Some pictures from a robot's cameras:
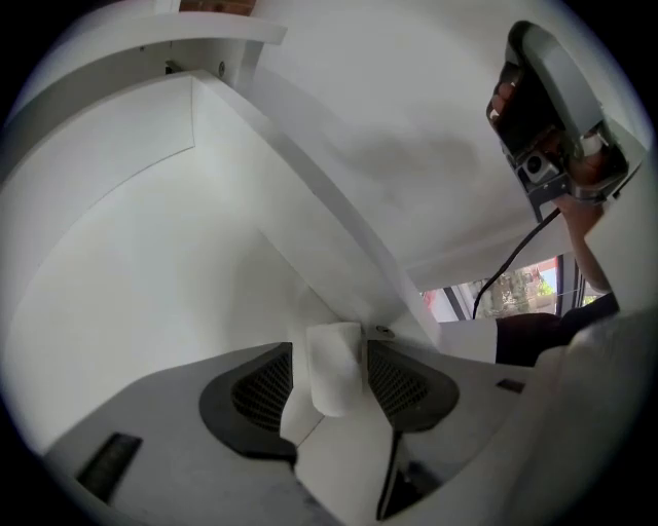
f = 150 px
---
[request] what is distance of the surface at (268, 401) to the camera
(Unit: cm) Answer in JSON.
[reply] {"result_cm": 6.8}
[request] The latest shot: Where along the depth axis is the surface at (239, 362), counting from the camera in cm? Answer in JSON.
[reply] {"result_cm": 6.3}
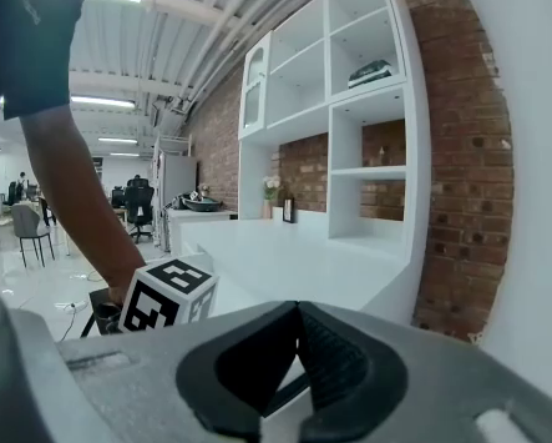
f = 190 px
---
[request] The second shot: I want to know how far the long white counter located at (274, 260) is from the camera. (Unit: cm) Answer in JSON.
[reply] {"result_cm": 52.3}
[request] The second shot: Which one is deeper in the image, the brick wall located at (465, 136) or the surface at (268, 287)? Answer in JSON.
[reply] {"result": "brick wall located at (465, 136)"}
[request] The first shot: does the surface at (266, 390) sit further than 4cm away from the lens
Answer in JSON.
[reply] {"result": true}
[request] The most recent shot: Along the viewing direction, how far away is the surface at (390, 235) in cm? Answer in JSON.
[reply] {"result_cm": 67.6}
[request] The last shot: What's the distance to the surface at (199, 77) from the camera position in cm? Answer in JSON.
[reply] {"result_cm": 224.2}
